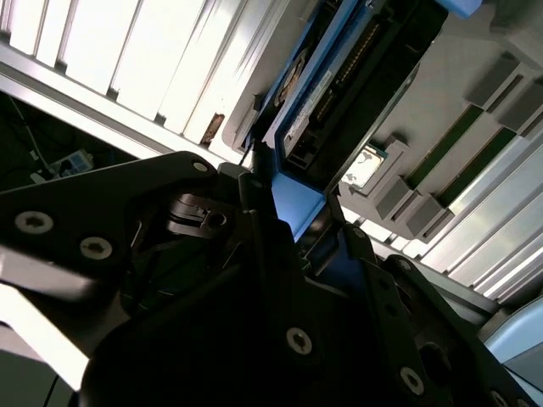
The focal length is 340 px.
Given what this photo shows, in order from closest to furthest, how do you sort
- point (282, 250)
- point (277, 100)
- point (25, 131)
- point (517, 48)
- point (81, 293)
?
point (81, 293) < point (282, 250) < point (517, 48) < point (277, 100) < point (25, 131)

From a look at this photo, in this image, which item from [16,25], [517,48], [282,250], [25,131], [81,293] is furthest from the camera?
[25,131]

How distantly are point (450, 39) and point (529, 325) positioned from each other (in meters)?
0.297

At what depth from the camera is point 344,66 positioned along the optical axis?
0.381 ft

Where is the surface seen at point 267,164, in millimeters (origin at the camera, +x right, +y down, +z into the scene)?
(-1, -15, 134)

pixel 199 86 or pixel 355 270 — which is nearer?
pixel 355 270

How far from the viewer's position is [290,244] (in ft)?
0.295

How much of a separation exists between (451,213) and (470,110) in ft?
0.274

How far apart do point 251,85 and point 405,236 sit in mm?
198

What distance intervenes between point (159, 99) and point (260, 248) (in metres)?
0.219

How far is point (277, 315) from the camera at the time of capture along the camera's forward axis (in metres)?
0.067

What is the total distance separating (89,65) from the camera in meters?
0.249

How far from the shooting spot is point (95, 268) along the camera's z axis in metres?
0.062

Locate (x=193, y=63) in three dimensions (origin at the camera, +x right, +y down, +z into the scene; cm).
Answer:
(-5.8, -10.3, 24.9)

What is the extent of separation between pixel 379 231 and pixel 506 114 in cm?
14.1

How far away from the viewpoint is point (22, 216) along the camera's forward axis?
64 mm

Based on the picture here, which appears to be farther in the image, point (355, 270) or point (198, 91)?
point (198, 91)

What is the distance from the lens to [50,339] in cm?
6.0

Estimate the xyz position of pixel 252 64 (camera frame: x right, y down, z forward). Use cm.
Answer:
(-1.3, -10.3, 24.9)

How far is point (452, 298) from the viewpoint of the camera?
376 millimetres

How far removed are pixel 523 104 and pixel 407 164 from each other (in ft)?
0.296

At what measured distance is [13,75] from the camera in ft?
0.828

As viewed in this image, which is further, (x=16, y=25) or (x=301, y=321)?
(x=16, y=25)
